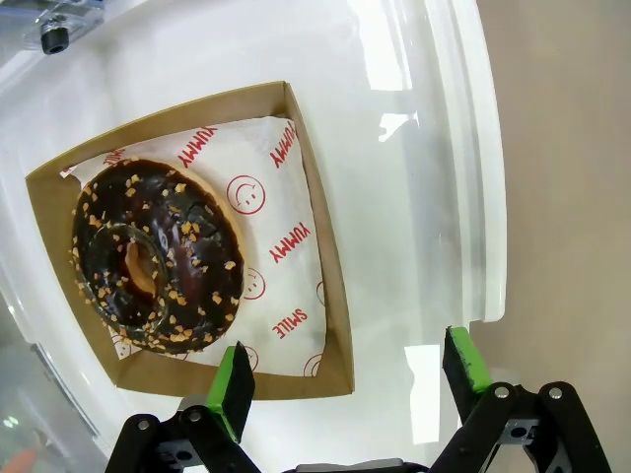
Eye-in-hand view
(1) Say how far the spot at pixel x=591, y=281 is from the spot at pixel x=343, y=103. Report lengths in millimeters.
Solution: Looks like 162 millimetres.
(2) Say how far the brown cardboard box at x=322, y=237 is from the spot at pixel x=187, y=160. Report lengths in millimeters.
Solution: Looks like 67 millimetres.
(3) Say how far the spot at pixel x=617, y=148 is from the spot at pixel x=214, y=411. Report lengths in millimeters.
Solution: Looks like 212 millimetres.
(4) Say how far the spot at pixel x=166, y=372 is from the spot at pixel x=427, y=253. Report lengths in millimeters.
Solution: Looks like 153 millimetres.
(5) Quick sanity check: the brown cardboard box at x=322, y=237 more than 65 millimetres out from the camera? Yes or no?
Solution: Yes.
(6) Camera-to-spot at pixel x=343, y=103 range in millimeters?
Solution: It's 132 millimetres away.
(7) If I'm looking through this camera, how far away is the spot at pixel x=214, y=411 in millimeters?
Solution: Its depth is about 105 millimetres.
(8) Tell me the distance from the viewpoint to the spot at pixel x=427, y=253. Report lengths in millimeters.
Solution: I'd estimate 150 millimetres.
